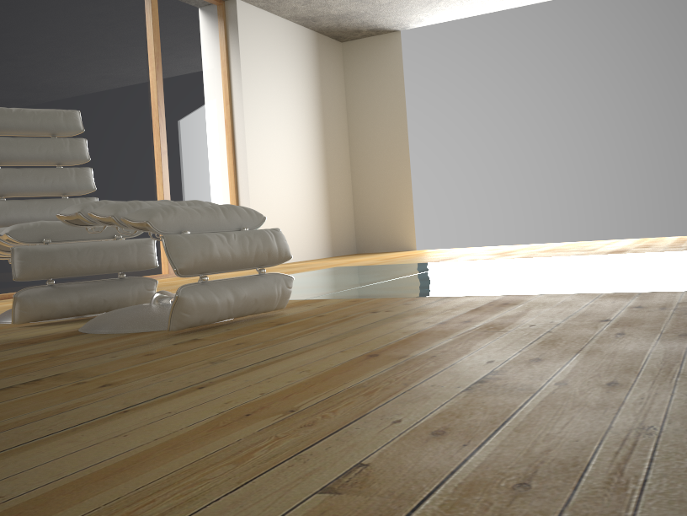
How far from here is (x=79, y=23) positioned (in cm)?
517

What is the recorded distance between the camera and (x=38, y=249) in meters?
2.76

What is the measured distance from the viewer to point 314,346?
71.7 inches

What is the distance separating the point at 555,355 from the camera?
1498mm

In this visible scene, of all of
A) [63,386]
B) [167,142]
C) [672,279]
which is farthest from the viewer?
[167,142]

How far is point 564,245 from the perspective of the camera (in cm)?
676

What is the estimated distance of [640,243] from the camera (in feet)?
20.3

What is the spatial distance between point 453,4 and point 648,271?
4.75m

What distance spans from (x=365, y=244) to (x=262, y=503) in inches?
306

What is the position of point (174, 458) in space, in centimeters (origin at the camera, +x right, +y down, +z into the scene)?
(-22, 26, 97)

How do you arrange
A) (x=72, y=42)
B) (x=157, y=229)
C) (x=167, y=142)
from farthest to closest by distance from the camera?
(x=167, y=142) > (x=72, y=42) > (x=157, y=229)

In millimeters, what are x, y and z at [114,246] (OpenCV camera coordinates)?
(-905, -45, 2935)

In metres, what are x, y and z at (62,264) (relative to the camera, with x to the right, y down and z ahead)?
(-1.06, 0.02, 2.80)

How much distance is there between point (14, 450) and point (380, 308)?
164 cm

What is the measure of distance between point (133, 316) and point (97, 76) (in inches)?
134

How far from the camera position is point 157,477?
2.94 ft

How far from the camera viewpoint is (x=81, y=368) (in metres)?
1.75

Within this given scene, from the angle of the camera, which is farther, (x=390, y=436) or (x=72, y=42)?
(x=72, y=42)

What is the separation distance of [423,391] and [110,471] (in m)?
0.53

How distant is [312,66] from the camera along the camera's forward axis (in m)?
7.88

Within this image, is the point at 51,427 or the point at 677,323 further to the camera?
the point at 677,323

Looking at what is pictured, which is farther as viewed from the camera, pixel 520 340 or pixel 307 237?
pixel 307 237

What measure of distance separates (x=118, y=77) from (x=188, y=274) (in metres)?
3.73
